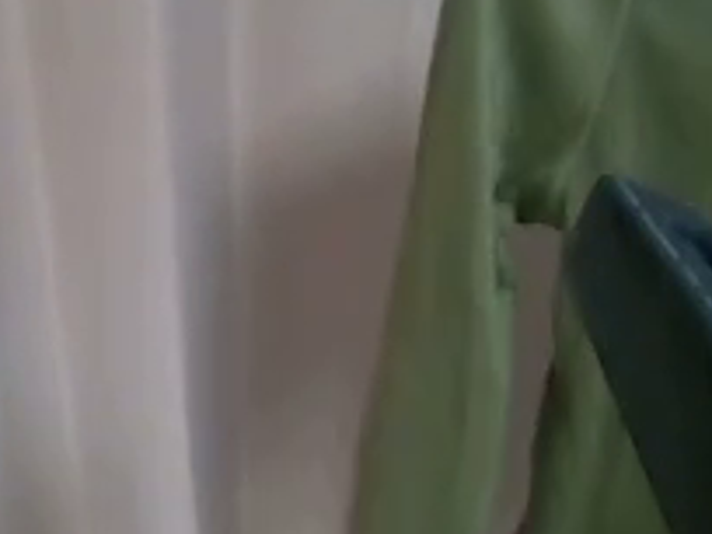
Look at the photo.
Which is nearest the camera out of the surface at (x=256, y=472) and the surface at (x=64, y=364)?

The surface at (x=64, y=364).

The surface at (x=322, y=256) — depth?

92.3cm.

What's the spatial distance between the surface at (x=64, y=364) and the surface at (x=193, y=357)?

11.1cm.

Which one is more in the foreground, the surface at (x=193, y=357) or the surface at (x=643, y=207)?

The surface at (x=643, y=207).

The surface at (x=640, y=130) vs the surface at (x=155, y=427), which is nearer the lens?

The surface at (x=640, y=130).

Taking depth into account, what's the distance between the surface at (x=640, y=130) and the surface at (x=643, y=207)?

31.0cm.

